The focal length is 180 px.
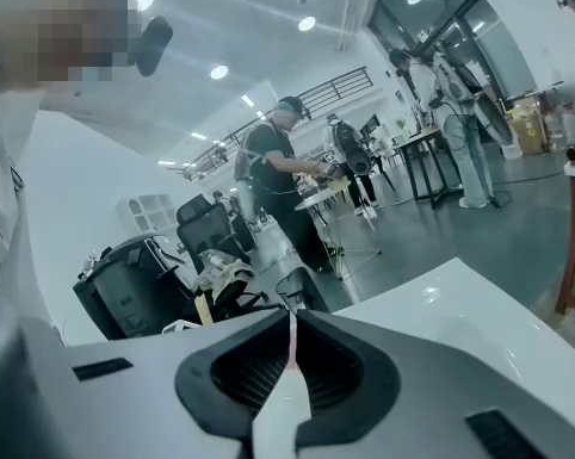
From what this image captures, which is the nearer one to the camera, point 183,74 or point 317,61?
point 183,74

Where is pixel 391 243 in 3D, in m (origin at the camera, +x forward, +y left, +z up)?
(1.497, -0.951, -0.137)

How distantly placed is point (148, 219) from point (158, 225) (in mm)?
196

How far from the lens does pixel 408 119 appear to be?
422.6 cm

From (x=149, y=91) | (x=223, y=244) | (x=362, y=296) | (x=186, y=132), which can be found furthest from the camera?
(x=186, y=132)

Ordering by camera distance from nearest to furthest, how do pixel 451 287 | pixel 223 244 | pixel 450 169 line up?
1. pixel 451 287
2. pixel 223 244
3. pixel 450 169

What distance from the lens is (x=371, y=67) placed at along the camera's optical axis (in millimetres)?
4255

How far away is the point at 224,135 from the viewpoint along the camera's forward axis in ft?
20.988

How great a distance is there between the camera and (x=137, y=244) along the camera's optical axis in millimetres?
1164

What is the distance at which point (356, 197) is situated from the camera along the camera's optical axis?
9.113 ft

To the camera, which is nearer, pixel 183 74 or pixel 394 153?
pixel 183 74

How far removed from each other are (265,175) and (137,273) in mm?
1236

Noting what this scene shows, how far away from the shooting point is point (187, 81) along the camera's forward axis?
4042 millimetres

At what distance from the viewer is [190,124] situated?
5584 millimetres

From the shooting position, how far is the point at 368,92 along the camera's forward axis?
15.837 feet

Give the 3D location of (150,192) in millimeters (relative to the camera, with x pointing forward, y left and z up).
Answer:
(2939, 2610, 682)

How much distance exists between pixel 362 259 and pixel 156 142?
7.624m

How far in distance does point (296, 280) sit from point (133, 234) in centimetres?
304.9

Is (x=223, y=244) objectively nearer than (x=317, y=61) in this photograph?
Yes

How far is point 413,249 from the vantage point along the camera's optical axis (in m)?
1.248

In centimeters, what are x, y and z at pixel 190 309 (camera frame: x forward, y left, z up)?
(113.7, 68.6, -56.7)

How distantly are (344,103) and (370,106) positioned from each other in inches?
38.65

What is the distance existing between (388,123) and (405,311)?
7123 millimetres
